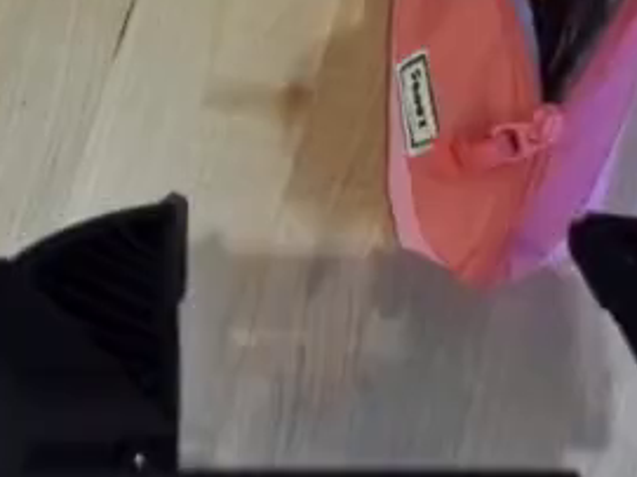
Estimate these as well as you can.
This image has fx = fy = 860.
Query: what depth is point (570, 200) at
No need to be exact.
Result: 31 centimeters
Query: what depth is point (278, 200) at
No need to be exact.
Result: 37 centimeters
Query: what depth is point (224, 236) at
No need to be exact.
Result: 36 centimeters
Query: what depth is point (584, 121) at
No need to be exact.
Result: 29 centimeters
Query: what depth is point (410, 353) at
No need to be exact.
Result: 36 centimeters
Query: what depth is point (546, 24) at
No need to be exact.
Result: 31 centimeters
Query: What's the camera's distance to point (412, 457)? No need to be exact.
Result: 35 centimeters
